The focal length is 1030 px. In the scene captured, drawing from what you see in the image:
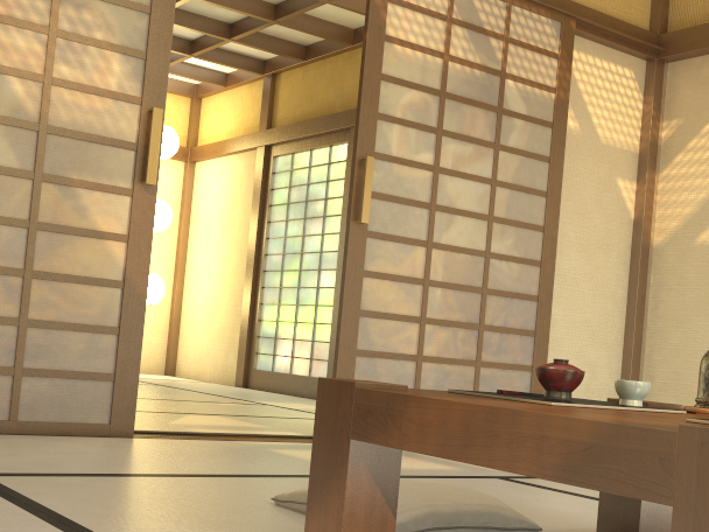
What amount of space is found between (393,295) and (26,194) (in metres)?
1.74

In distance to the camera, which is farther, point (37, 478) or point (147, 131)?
point (147, 131)

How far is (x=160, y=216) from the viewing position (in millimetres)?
9872

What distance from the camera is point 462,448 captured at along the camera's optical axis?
1703 mm

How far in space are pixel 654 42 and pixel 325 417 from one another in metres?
4.55

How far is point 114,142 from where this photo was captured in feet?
13.2

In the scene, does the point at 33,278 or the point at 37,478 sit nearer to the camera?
the point at 37,478

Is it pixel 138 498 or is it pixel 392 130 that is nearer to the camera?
pixel 138 498

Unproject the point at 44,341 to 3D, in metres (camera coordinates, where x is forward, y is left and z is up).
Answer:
(3.84, 1.15, -0.28)

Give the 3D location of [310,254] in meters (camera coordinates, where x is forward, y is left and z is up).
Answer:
(8.82, 0.37, 0.09)

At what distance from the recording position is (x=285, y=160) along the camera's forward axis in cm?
936

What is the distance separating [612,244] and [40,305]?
3295mm

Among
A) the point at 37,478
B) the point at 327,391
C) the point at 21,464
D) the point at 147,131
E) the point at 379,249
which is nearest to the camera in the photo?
the point at 327,391

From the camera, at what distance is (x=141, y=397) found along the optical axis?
6.57 metres

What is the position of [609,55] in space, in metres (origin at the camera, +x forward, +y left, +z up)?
(5.82, -1.42, 1.17)

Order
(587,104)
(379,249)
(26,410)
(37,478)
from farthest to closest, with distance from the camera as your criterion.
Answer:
1. (587,104)
2. (379,249)
3. (26,410)
4. (37,478)

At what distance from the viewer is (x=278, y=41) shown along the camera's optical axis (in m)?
8.95

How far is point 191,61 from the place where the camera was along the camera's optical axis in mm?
9960

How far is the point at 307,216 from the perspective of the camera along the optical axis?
8.94 m

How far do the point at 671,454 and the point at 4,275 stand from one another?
2934 mm

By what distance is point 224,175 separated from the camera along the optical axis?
10.2 meters

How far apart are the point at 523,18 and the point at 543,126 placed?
553mm

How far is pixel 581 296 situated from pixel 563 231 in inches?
14.9
